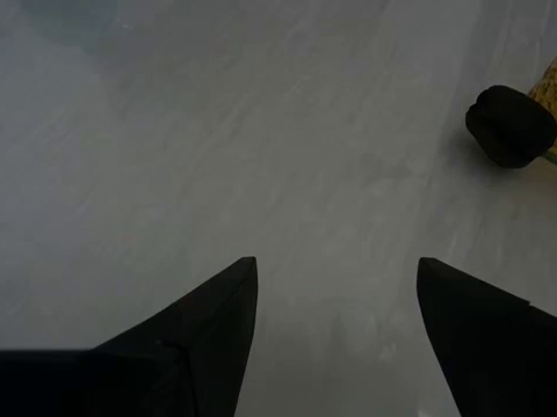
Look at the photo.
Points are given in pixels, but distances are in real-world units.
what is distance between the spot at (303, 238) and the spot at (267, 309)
~1.6 inches
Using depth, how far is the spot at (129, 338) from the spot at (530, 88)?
~10.6 inches
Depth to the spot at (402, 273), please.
~7.3 inches
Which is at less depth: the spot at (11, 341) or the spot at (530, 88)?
the spot at (11, 341)
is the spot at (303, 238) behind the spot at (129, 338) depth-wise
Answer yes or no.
yes
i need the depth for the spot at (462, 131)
~8.6 inches
